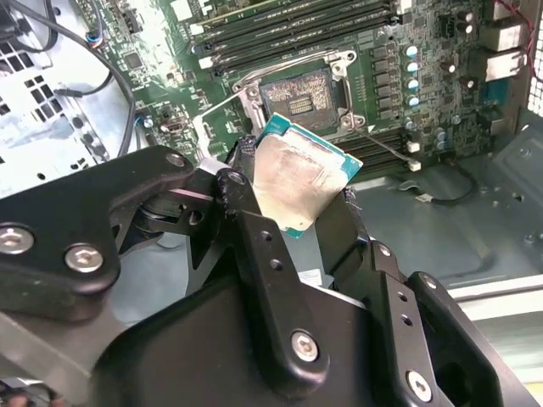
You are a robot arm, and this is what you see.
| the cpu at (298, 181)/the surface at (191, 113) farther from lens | The surface at (191, 113). |
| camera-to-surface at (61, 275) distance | 56 millimeters. |
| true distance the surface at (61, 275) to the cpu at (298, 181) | 105 millimeters. |
